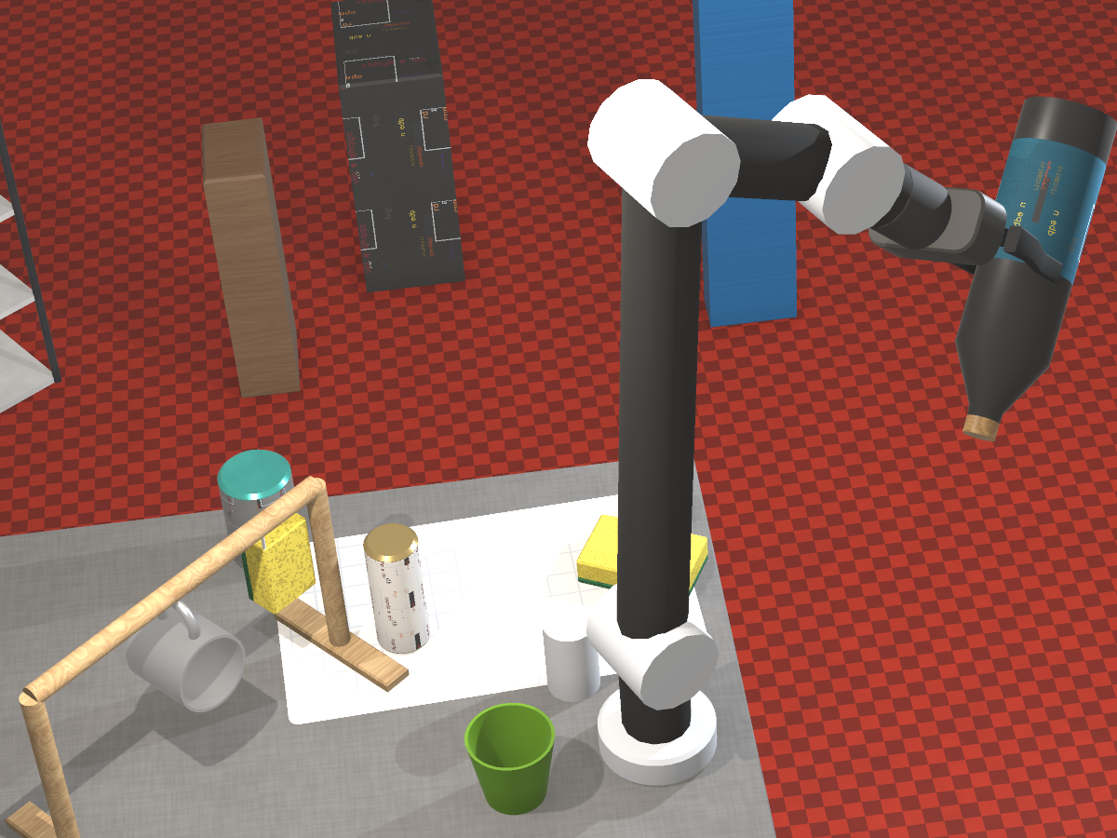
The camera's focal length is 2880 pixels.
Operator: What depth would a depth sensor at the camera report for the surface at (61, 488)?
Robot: ~423 cm.
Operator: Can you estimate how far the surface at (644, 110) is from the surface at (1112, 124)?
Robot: ~56 cm.
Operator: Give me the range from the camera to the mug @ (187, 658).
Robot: ~260 cm.
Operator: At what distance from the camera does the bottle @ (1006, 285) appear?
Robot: ~258 cm.
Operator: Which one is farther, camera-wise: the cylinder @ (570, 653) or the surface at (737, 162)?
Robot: The cylinder @ (570, 653).
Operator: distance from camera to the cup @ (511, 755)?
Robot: ~269 cm.
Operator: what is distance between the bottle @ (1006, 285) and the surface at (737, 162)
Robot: ~41 cm.
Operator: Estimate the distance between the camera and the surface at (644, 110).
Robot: ~226 cm.
